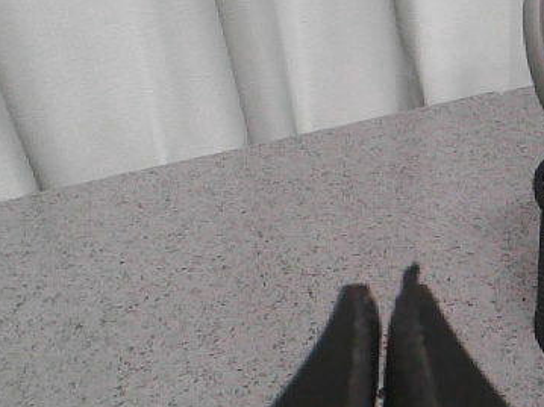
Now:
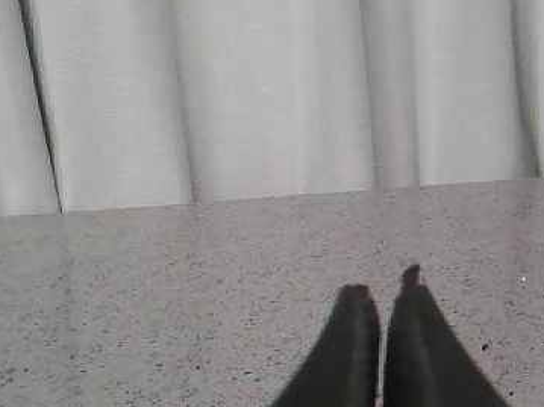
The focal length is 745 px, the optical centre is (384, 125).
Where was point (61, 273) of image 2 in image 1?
out of view
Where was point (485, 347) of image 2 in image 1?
hidden
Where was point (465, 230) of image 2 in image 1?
[351, 203]
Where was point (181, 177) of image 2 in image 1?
[16, 167]
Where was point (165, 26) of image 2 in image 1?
out of view
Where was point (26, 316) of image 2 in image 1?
out of view
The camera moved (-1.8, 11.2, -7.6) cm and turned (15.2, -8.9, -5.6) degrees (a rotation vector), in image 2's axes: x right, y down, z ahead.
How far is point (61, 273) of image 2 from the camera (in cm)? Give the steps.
In image 1: out of view, so can't triangulate
Depth by eye ~ 51.0 cm
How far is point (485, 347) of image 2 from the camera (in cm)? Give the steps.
In image 1: hidden, so can't triangulate
Depth by eye ~ 40.6 cm
